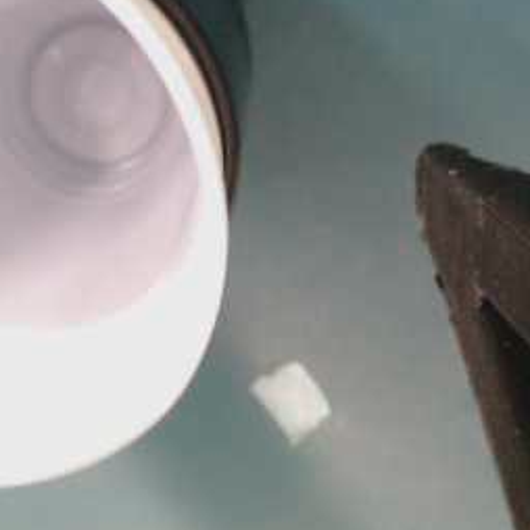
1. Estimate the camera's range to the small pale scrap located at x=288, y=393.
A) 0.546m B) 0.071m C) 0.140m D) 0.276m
D) 0.276m
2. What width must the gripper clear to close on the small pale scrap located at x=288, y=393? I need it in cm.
1.2cm
